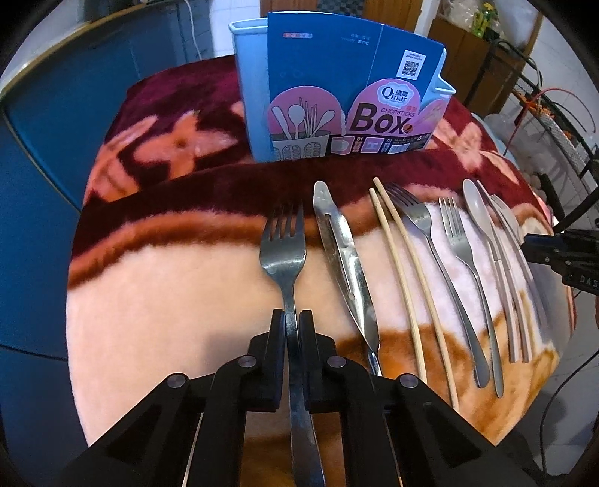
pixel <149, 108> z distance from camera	0.209 meters
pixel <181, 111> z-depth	0.201 meters
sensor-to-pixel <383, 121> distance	0.146 meters
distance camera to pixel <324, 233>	0.140 meters
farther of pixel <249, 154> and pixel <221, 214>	pixel <249, 154>
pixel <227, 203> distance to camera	0.152 meters
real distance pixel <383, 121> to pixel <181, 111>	0.213 meters
